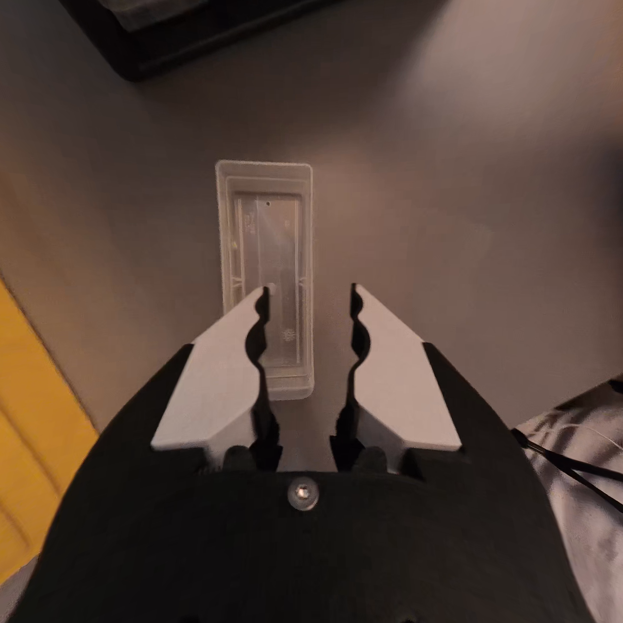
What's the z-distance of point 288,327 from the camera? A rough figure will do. 21 centimeters.
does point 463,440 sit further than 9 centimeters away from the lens No.
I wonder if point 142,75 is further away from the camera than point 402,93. No.
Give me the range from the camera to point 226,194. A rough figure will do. 18 centimeters.
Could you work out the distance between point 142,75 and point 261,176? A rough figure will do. 10 centimeters.
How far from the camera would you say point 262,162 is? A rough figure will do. 19 centimeters.
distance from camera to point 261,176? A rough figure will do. 17 centimeters.
